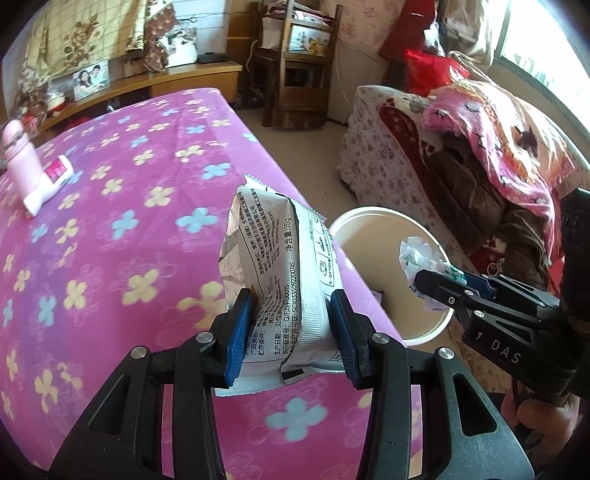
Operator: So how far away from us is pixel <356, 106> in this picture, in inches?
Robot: 29.7in
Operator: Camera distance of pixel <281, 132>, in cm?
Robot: 129.3cm
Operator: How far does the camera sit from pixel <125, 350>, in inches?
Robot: 5.4in
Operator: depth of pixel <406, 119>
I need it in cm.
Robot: 56.0cm
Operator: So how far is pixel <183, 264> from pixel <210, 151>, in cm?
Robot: 20.3cm
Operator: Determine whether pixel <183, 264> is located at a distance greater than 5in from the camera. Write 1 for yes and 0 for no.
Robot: 1
